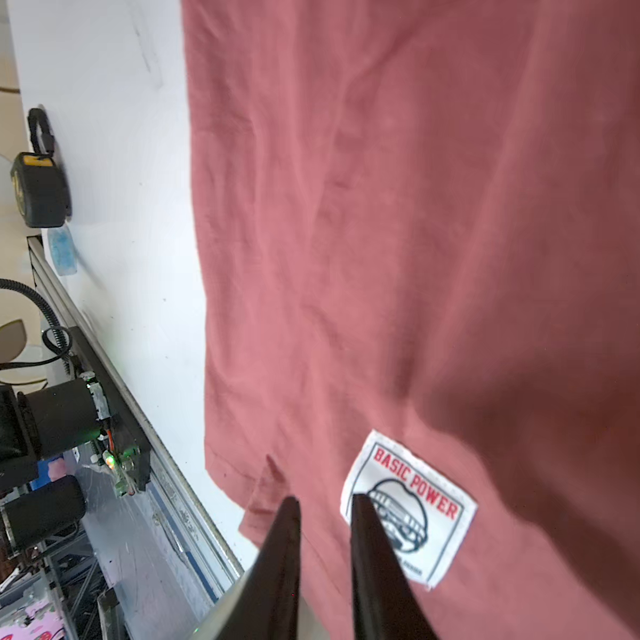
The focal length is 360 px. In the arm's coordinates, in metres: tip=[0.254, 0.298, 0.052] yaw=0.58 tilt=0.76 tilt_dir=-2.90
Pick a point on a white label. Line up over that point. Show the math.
White label: at (407, 507)
Going straight down, the gripper lands at: (393, 449)
Gap right in the picture: about 0.007 m
Gap up in the picture: about -0.017 m
Picture right, in the arm's axes = (cos(yaw), sin(yaw)) = (cos(0.58), sin(0.58)) = (0.836, 0.548)
Picture up, in the arm's axes = (-sin(yaw), cos(yaw)) = (-0.548, 0.836)
Move = gap right * picture right + gap up * picture up = 0.007 * (0.836, 0.548) + (-0.017) * (-0.548, 0.836) = (0.015, -0.010) m
New position = tip + move = (0.254, 0.298) + (0.015, -0.010) = (0.269, 0.288) m
Distance to move = sqrt(0.015^2 + (-0.010)^2) = 0.018 m
Already lined up (within 0.02 m)? 0.018 < 0.02, so yes
